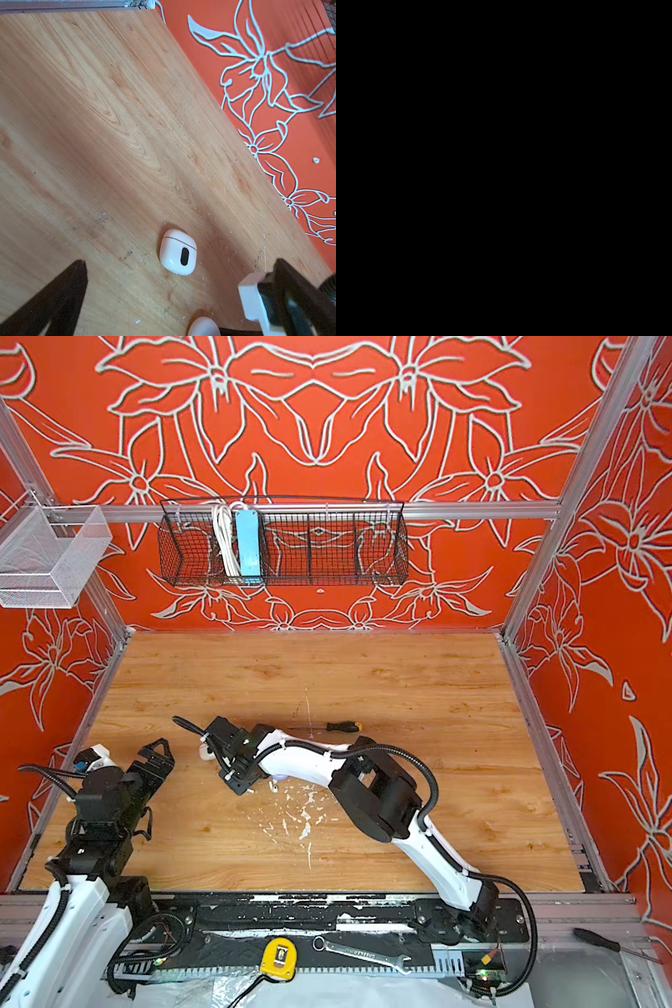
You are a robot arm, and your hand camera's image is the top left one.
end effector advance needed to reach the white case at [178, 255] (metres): 0.094
